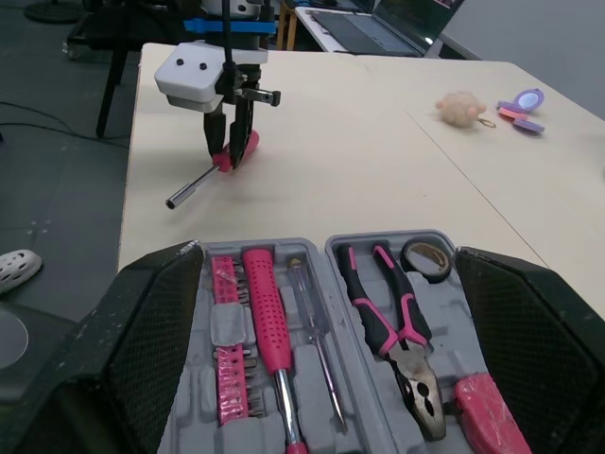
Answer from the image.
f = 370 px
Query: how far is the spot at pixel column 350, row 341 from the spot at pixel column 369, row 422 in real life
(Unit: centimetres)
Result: 5.0
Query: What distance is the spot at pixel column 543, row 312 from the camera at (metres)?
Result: 0.065
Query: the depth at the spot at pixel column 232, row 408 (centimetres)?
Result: 20.9
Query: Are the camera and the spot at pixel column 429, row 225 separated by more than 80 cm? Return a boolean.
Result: false
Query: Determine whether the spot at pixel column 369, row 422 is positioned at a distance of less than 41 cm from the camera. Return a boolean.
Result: true
